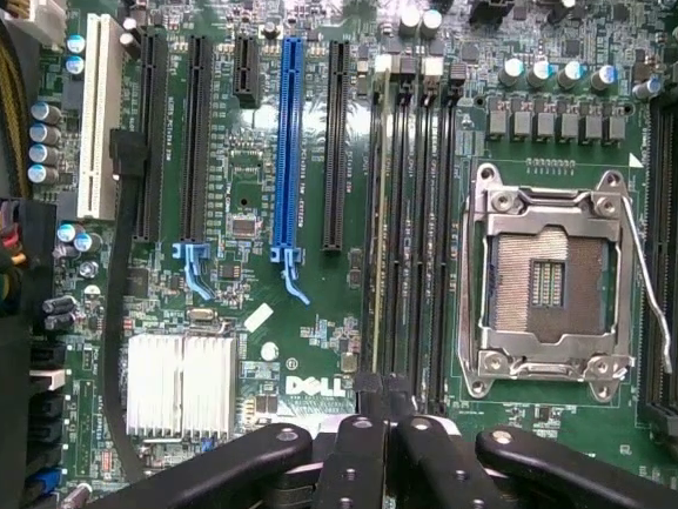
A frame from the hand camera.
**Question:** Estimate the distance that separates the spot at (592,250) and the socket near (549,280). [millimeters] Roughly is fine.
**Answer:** Roughly 23 mm.

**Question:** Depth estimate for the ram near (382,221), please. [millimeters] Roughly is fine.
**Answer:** Roughly 203 mm.

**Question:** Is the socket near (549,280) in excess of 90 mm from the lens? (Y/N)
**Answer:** Y.

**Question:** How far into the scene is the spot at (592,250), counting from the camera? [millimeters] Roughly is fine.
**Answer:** Roughly 202 mm.

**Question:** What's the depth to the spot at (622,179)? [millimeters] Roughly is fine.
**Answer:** Roughly 203 mm.

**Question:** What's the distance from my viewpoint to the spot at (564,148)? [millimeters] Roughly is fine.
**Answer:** Roughly 205 mm.

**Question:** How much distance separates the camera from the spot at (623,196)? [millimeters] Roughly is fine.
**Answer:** Roughly 200 mm.

